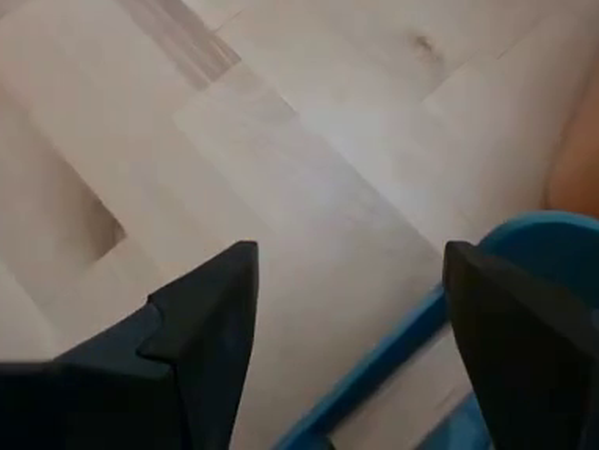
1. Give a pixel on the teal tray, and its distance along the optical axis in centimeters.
(598, 262), 15.1 centimeters
